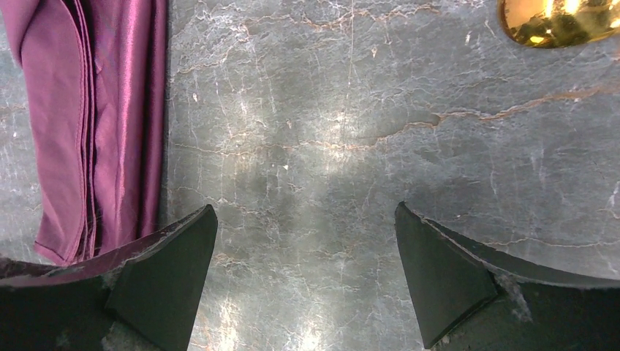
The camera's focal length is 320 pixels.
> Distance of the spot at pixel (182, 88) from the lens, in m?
Approx. 0.209 m
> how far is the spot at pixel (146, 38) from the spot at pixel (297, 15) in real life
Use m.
Approx. 0.110 m
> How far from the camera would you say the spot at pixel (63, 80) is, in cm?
Approx. 26.0 cm
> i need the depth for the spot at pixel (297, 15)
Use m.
Approx. 0.164 m
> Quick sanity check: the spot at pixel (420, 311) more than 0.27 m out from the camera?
No
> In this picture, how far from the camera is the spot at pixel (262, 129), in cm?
Approx. 18.4 cm
